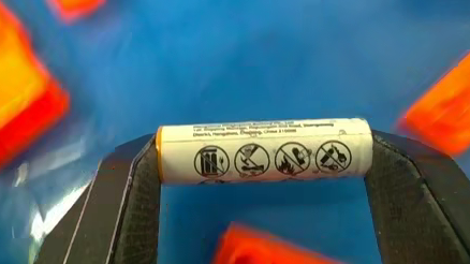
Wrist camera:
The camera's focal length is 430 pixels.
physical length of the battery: 4.8 cm
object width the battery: 1.3 cm
